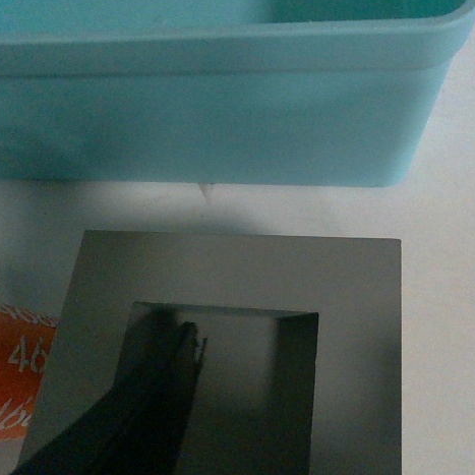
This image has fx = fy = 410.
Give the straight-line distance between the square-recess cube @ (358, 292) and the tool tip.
~11 millimetres
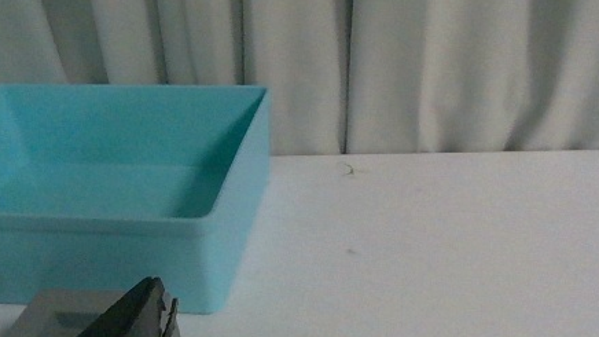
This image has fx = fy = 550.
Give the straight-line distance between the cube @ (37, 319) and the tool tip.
~310 millimetres
